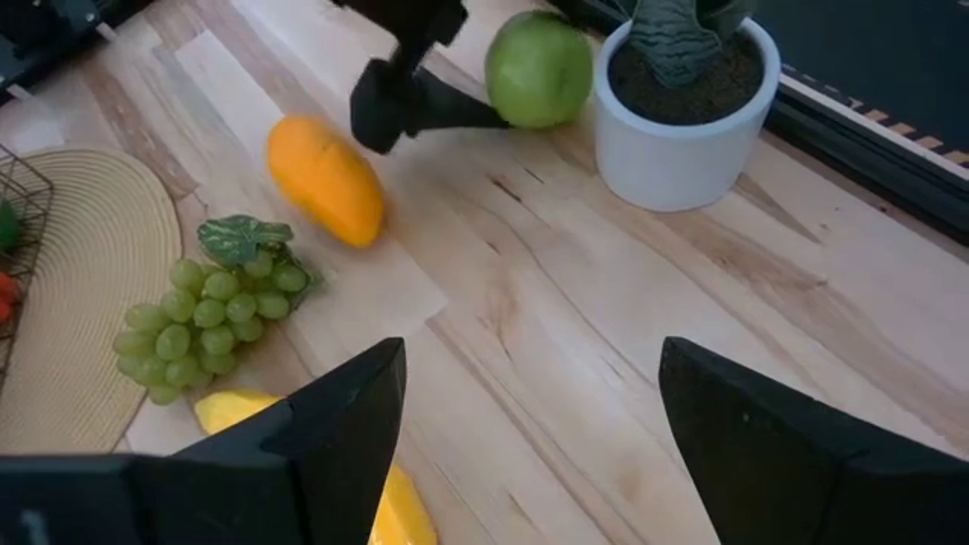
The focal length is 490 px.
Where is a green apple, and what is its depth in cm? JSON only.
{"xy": [539, 52], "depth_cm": 30.5}
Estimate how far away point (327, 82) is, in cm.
42.5
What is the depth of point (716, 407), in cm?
8.3
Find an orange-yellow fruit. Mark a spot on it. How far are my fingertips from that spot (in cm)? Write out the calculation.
Where the fingertips would meet: at (537, 360), depth ≈ 10.9 cm
Orange-yellow fruit: at (324, 174), depth ≈ 31.3 cm
Ahead = object depth - fingertip depth = 31.3 - 10.9 = 20.4 cm
Right of the fingertips ≈ -11.6 cm
Down from the fingertips ≈ -8.3 cm
Total distance = √(ahead² + right² + down²) = √(20.4² + (-11.6)² + (-8.3)²) = 24.9 cm
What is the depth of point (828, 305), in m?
0.27
